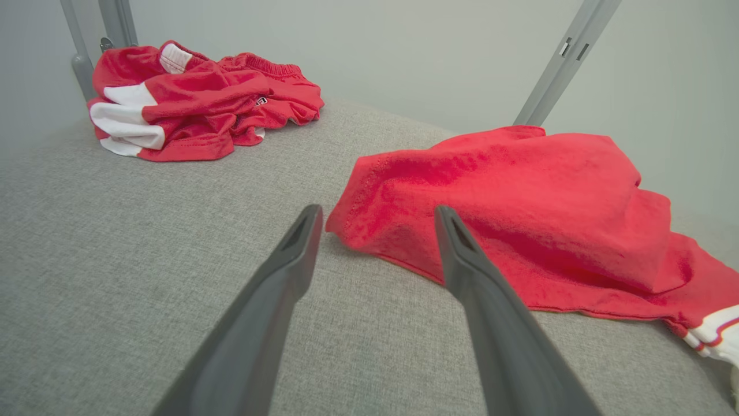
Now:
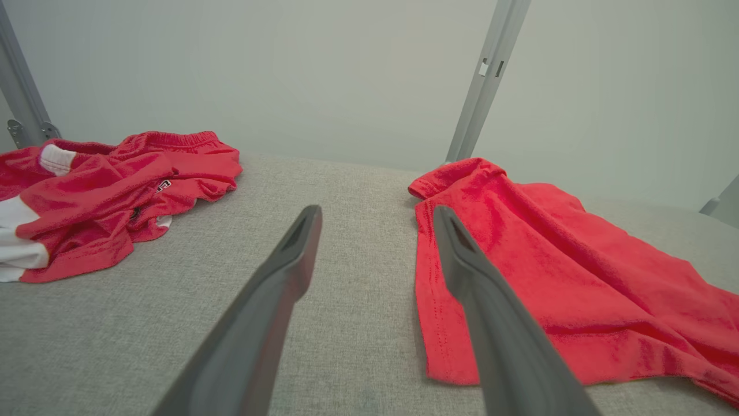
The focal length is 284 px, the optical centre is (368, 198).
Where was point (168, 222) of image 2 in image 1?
[263, 134]
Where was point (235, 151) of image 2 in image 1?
[317, 87]
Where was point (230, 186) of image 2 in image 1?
[315, 115]
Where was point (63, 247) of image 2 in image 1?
[176, 135]
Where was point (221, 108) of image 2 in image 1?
[296, 53]
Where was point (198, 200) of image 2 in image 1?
[289, 121]
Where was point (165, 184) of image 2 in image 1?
[262, 100]
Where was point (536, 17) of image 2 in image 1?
[638, 0]
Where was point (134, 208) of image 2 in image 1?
[237, 114]
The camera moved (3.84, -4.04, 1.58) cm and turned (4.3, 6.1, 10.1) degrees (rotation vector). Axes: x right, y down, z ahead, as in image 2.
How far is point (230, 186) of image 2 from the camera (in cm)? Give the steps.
Match in image 1: (315, 115)
Lens distortion: small
Without the rotation = (315, 115) rotated by (-4.3, -6.1, -10.1) degrees = (272, 149)
Parallax in x = 272 - 230 = 42 px
Pixels from centre = 272 - 368 = -96 px
Depth = (focal length × move right - pixels from centre × move ahead) / parallax = (284 × 3.84 - (-96) × 1.58) / 42 = (1090.56 - (-151.68)) / 42 = 1242.24 / 42 = 29.6 cm
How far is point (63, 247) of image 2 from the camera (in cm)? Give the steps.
Match in image 1: (176, 135)
Lens distortion: too large to triangulate
Estimated depth ≈ 19.6 cm
